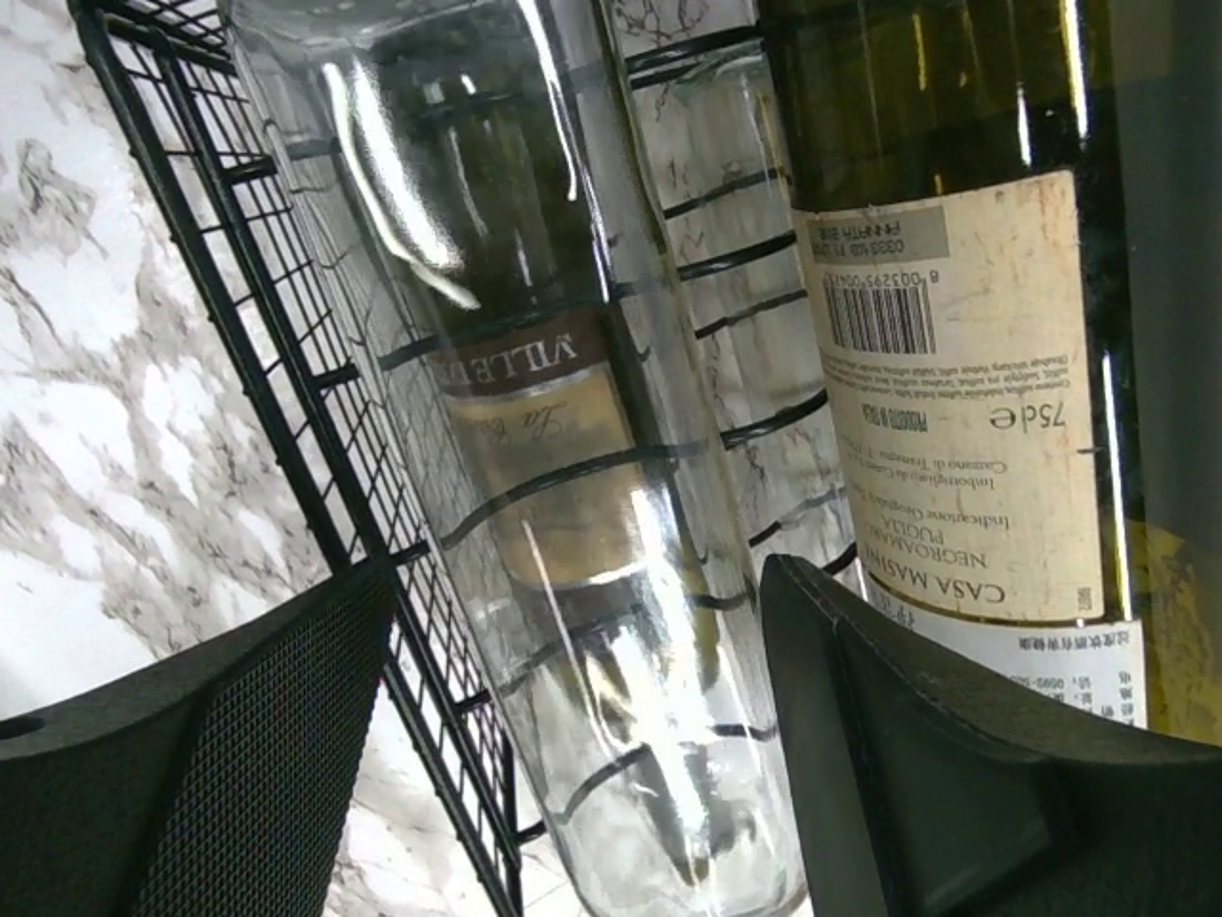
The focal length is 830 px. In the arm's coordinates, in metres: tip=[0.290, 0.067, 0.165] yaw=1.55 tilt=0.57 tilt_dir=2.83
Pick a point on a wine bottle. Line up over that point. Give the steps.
Wine bottle: at (1003, 125)
Going straight down, the gripper lands at: (511, 385)
Error right in the picture ≈ 0.059 m
Error up in the picture ≈ 0.074 m
Picture right, in the arm's axes = (cos(yaw), sin(yaw)) = (cos(1.55), sin(1.55)) = (0.021, 1.000)
Picture up, in the arm's axes = (-sin(yaw), cos(yaw)) = (-1.000, 0.021)
Move = error right × picture right + error up × picture up = 0.059 × (0.021, 1.000) + 0.074 × (-1.000, 0.021) = (-0.073, 0.061) m
New position = tip + move = (0.290, 0.067) + (-0.073, 0.061) = (0.217, 0.128) m
Distance to move = √((-0.073)² + 0.061²) = 0.095 m
Lined up before the move (within 0.02 m)? 0.095 ≥ 0.02, so no
